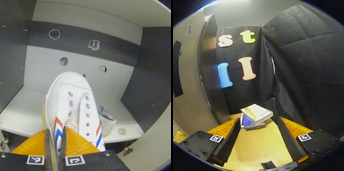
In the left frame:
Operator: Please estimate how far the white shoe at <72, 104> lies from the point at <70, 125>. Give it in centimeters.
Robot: 3.7cm
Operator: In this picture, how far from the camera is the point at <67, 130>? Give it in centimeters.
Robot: 13.6cm
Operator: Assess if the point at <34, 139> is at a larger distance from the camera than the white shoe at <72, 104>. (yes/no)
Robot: no
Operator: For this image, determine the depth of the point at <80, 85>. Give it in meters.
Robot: 0.195m
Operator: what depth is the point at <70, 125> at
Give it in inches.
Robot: 6.2in
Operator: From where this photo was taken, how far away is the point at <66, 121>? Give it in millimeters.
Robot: 155mm
